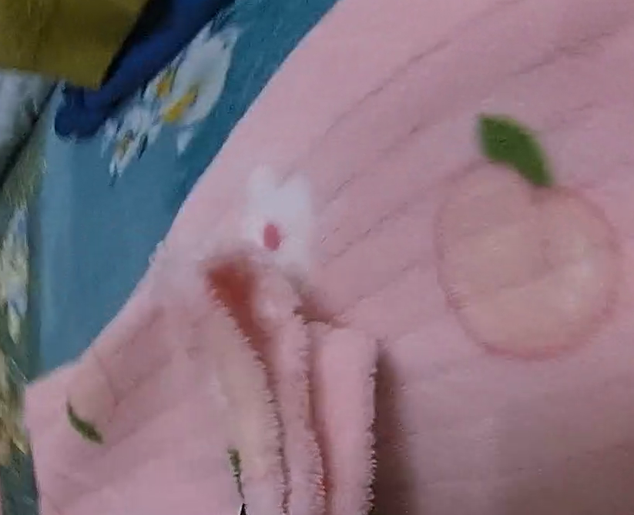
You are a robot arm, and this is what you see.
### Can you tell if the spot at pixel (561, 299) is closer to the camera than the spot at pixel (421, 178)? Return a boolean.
true

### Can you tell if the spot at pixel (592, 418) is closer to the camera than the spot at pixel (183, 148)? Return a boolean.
true

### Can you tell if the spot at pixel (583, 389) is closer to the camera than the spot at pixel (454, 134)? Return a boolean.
true

